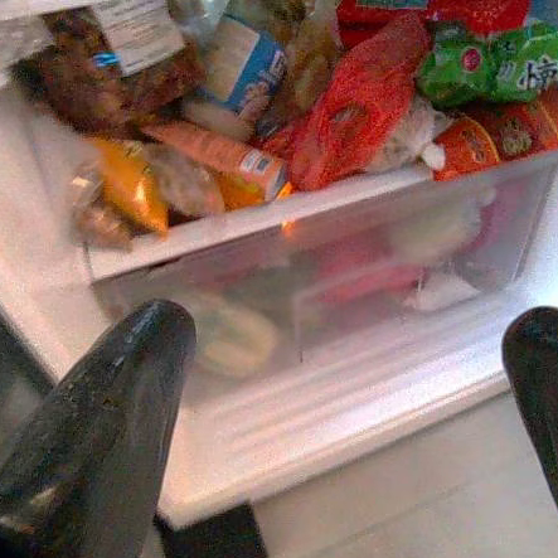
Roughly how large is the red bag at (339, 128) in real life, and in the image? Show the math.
Actual span ~ 18.9 cm
Edges: (293, 185), (424, 27)
Span in the image = sqrt((424 - 293)**2 + (185 - 27)**2) = 205 px
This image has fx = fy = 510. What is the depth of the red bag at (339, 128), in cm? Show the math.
Distance = focal length * actual span / span in the image = 510 * 18.9 / 205 = 47.0 cm
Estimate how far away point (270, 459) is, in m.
0.616
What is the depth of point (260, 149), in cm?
52.1
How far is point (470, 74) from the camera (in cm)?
48.6
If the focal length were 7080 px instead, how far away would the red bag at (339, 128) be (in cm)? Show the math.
Distance = focal length * actual span / span in the image = 7080 * 18.9 / 205 = 652.7 cm
